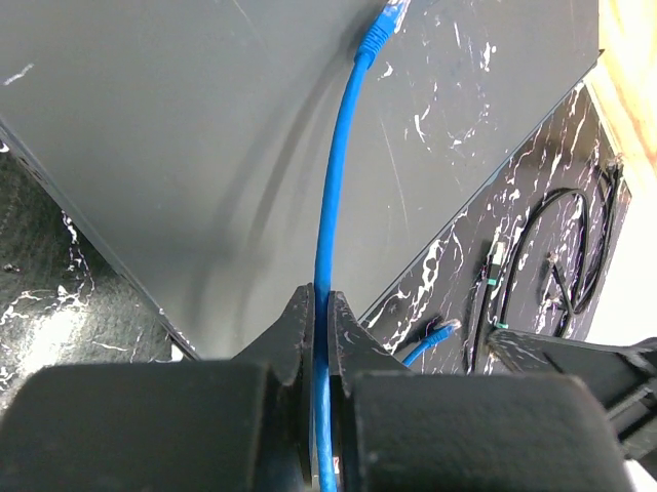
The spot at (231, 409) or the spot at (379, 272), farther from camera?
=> Looks like the spot at (379, 272).
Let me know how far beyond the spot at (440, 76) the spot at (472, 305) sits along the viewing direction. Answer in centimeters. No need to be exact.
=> By about 17 centimeters.
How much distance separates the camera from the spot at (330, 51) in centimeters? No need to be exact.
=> 17 centimeters, roughly.
